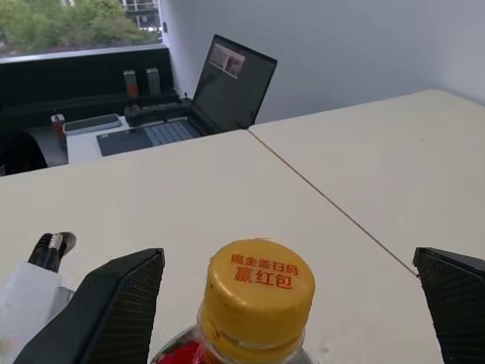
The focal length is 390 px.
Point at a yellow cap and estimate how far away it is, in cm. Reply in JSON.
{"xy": [260, 283], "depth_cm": 8.9}
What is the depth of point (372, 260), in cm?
34.4
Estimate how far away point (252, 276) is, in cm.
9.1
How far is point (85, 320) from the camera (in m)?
0.064
